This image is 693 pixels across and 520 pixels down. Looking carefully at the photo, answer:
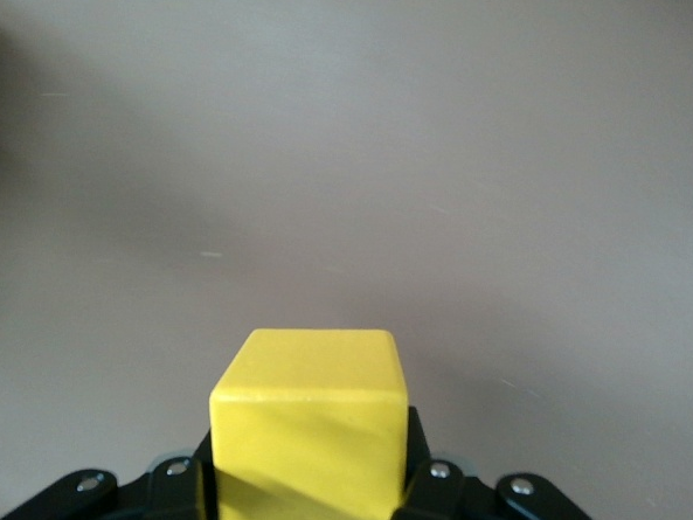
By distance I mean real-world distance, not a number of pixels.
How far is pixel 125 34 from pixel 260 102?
123 mm

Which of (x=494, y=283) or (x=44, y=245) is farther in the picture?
(x=44, y=245)

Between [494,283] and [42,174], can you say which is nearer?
[494,283]

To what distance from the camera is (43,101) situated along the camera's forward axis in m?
0.381

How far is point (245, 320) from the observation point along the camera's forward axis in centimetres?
38.2

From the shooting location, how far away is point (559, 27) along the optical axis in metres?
0.315

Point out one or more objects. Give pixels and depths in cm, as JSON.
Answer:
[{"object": "block", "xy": [307, 432], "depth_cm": 12.0}]

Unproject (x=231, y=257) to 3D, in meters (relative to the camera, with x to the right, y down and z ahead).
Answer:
(-0.095, -0.002, 0.376)

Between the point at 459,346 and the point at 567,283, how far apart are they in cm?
9.4

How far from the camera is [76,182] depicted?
15.25 inches

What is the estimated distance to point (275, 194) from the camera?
363 mm

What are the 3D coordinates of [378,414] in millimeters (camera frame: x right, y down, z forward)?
(8, 41, 118)

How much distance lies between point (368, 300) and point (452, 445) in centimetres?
14.0

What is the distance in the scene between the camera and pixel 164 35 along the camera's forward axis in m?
0.358

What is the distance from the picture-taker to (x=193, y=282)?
1.262 ft

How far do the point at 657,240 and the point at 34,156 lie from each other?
0.505m

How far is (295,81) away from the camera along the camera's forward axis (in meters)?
0.348
